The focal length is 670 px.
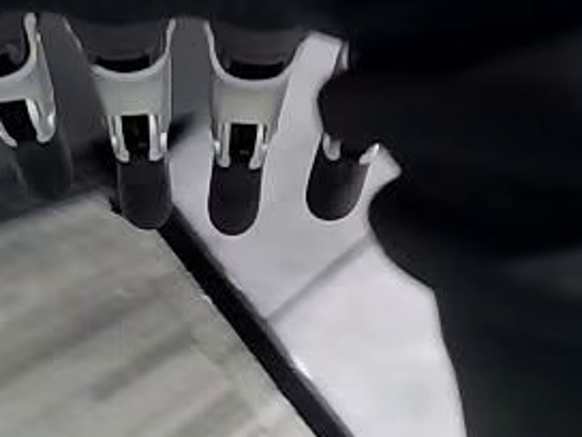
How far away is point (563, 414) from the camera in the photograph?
6.8 cm

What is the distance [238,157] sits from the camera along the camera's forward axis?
17.2cm

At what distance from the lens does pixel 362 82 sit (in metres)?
0.067

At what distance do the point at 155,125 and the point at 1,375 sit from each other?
57.8cm

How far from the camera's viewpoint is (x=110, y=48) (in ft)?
0.394

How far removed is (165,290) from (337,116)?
2.653ft

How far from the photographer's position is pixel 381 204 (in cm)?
7.5

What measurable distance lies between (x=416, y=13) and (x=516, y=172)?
0.050 ft

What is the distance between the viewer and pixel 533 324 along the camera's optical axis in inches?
2.54

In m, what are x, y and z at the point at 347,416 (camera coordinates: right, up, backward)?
(0.073, -0.253, -0.846)

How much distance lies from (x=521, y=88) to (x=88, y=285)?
0.779m

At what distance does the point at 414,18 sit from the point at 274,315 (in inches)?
32.56

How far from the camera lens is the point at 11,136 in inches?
5.44

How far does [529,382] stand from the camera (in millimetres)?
68

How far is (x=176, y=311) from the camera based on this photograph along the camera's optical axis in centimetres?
84.7

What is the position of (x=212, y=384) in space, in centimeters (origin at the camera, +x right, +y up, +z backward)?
(-9.6, -20.6, -81.0)

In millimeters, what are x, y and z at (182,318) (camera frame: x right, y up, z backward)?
(-138, -128, -847)
